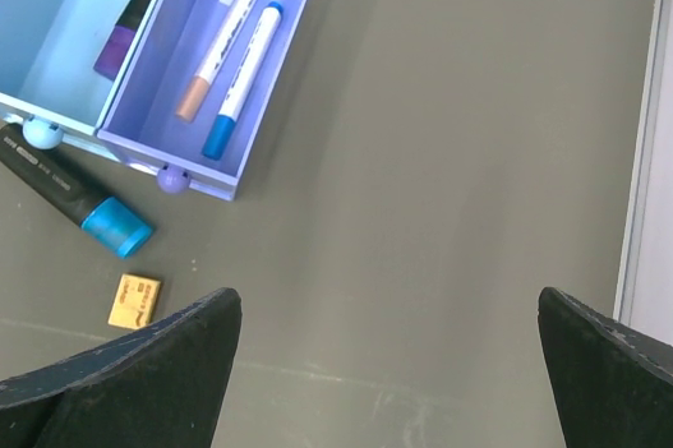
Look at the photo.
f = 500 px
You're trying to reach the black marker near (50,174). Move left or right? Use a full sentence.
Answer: To center on the black marker near (50,174), the arm must translate left.
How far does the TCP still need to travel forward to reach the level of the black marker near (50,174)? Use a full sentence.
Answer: Measured along the approach axis, the fingertips are short of the black marker near (50,174) by 14.5 centimetres.
